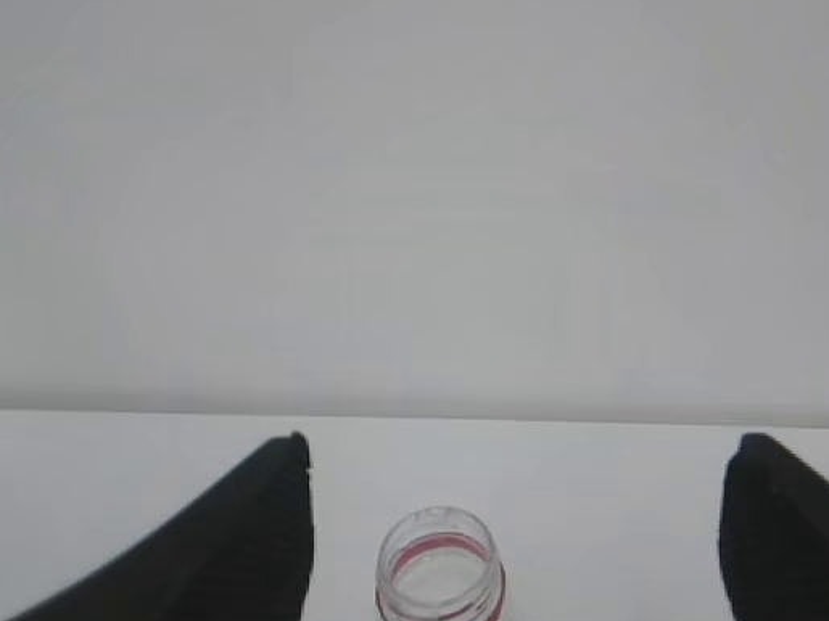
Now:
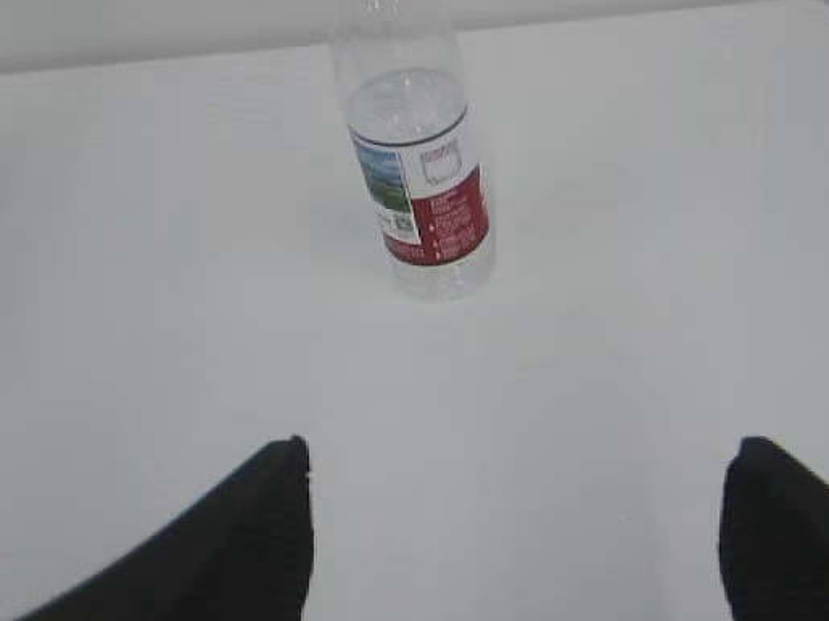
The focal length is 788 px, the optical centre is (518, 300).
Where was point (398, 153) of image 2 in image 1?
out of view
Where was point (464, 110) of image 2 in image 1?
out of view
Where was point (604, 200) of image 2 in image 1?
out of view
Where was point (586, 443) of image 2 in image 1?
out of view
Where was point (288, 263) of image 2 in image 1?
out of view
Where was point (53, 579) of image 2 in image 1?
out of view
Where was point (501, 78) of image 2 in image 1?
[591, 519]
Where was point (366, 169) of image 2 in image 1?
out of view
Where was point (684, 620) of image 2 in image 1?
out of view
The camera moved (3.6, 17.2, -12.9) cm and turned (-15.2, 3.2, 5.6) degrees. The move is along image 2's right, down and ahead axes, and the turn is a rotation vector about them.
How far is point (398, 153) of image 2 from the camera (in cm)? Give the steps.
Match in image 1: out of view, so can't triangulate
Estimated depth ~ 38.5 cm
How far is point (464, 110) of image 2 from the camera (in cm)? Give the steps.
Match in image 1: out of view, so can't triangulate
Estimated depth ~ 38.9 cm
